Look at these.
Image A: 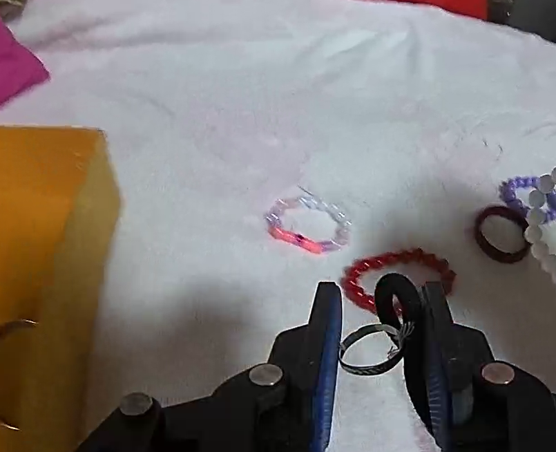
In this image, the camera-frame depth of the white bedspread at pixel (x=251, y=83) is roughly 39.6 centimetres.
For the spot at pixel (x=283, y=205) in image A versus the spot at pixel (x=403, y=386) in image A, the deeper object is the spot at pixel (x=283, y=205) in image A.
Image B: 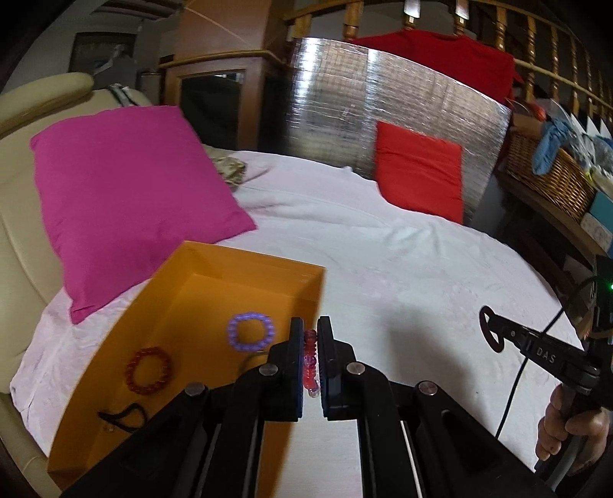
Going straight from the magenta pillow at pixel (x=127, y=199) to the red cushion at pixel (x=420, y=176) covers 89.1 centimetres.
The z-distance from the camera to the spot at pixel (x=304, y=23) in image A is 50.8 centimetres.
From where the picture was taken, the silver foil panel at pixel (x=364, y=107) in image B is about 79.3 centimetres away.
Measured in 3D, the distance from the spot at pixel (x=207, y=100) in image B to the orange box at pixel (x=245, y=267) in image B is 76.6 centimetres.
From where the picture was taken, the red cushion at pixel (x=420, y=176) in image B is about 77.1 centimetres away.
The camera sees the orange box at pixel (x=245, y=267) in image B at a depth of 30.6 centimetres.
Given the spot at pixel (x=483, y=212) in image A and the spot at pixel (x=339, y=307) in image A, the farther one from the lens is the spot at pixel (x=483, y=212) in image A.
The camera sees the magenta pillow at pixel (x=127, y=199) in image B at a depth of 26.2 centimetres.
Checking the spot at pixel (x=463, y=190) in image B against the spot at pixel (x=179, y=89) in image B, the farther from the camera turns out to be the spot at pixel (x=463, y=190) in image B.
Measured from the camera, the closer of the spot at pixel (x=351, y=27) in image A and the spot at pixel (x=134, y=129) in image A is the spot at pixel (x=134, y=129) in image A.
